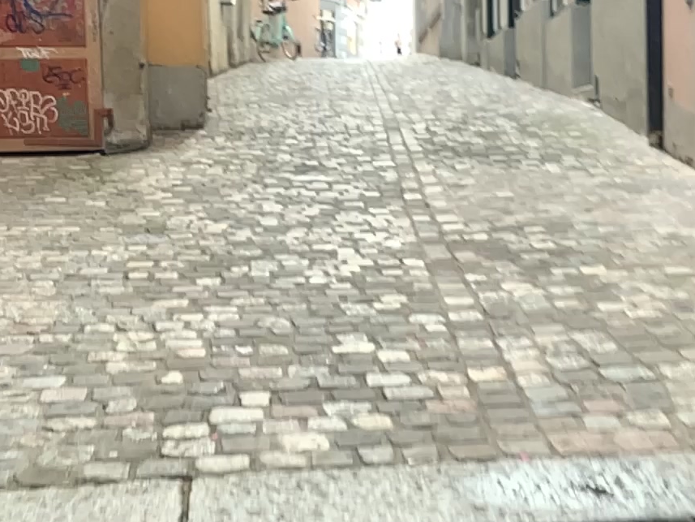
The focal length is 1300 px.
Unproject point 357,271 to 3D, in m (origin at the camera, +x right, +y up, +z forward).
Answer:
(0.03, -0.03, 4.14)

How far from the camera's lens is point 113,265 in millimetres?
4217

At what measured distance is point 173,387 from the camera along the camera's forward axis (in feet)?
9.44

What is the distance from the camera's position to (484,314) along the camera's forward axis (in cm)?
356

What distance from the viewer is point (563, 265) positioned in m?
4.17

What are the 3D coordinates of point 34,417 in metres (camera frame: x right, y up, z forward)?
(-0.63, -0.32, 2.66)

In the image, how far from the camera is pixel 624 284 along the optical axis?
12.8ft

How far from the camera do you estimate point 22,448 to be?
2472mm

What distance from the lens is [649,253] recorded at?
4330mm

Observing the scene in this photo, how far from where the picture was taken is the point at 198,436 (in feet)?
8.29

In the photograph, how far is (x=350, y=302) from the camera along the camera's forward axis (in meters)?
3.73
